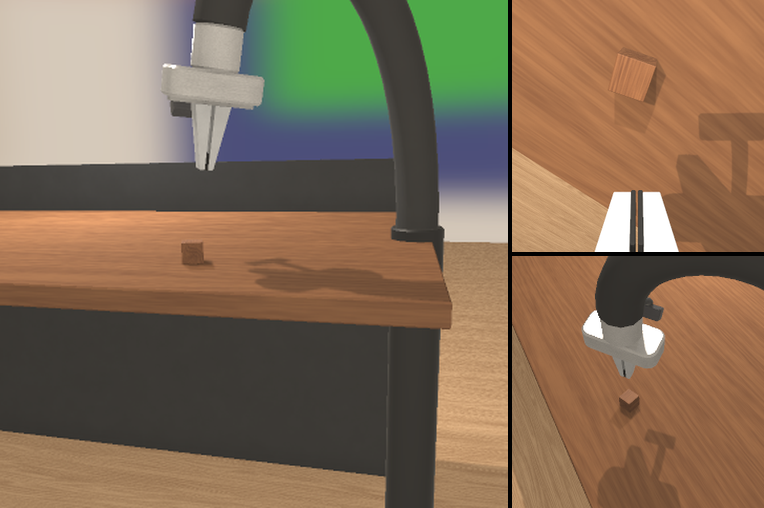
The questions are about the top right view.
- How far does the hand have to reach forward to get level with the block at [632, 74]?
- Approximately 10.8 cm
- what sideways move puts the gripper in line with the block at [632, 74]?
- Left by 0.4 cm
